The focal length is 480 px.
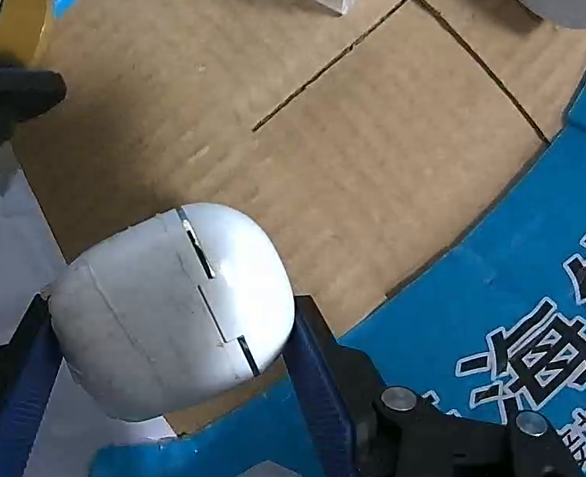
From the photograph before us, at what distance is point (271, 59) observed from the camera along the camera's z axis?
0.517ft

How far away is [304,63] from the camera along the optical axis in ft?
0.52

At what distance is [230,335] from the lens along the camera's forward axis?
0.10 metres

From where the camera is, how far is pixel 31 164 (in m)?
0.15

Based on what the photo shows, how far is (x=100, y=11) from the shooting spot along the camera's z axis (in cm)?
15.3

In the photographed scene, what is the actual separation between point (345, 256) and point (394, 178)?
31 millimetres

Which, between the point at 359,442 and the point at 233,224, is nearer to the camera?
the point at 359,442

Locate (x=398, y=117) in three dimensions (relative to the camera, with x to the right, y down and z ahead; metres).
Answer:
(0.038, -0.040, 0.160)

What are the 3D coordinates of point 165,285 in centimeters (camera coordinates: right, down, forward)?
(-2.7, 1.0, 10.0)

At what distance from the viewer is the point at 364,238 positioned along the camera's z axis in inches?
6.39

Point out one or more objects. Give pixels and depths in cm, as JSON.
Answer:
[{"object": "white egg-shaped case", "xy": [172, 312], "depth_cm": 10.0}]

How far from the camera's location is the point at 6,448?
6.5cm

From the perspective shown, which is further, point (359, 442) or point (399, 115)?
point (399, 115)

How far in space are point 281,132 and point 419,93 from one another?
0.170 ft

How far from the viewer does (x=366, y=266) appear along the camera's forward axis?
16.3 cm

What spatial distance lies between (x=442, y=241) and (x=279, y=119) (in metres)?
0.07

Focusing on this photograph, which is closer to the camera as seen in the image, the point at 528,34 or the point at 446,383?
the point at 446,383
